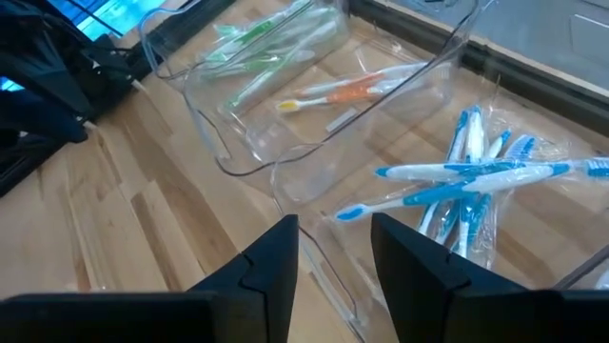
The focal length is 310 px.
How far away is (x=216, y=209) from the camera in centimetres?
36.2

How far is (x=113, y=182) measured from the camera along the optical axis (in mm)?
445

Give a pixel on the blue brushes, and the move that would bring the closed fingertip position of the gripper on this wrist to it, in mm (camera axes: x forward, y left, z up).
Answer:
(476,181), offset (130, -119, 11)

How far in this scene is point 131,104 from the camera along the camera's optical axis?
0.52 metres

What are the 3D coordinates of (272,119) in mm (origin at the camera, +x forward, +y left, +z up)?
(395, 49, 66)

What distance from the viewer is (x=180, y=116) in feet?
1.51

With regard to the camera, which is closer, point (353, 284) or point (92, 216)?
point (353, 284)

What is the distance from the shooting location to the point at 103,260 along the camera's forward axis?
38.5cm

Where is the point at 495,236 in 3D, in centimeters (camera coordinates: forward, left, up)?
(24.2, -14.6, -5.2)

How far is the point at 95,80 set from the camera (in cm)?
50.2

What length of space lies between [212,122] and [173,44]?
8.79 inches

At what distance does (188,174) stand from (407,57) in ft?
1.02

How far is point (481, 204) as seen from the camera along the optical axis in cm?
24.3

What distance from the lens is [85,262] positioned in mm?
393

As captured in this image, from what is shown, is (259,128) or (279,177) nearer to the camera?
(279,177)

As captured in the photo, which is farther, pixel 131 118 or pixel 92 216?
pixel 131 118

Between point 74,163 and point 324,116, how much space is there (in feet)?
1.40

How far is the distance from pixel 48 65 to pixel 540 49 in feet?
1.36
